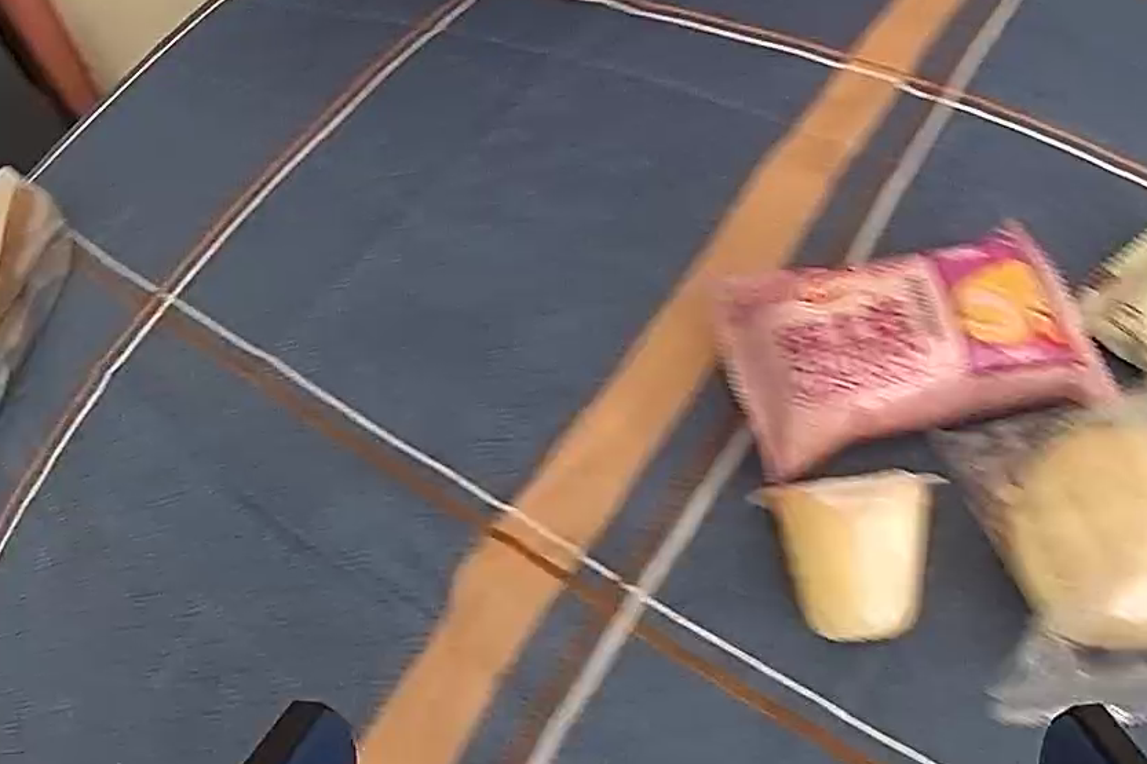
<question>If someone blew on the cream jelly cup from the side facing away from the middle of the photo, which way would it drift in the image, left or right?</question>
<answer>left</answer>
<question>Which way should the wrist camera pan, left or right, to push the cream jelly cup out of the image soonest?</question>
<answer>left</answer>
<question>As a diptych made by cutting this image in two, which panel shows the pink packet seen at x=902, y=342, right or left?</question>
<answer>right</answer>
